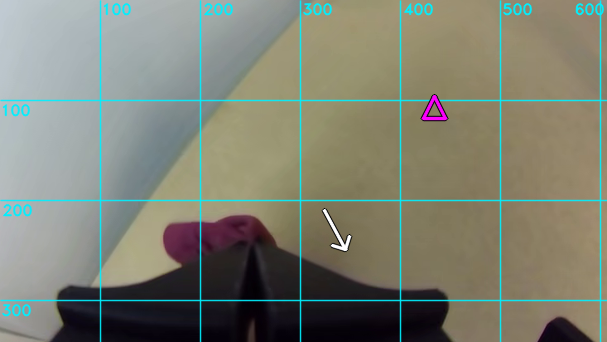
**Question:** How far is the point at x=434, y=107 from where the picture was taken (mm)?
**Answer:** 332 millimeters

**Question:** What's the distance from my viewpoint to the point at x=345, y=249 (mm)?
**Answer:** 307 millimeters

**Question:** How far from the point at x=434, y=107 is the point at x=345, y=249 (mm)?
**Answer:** 206 millimeters

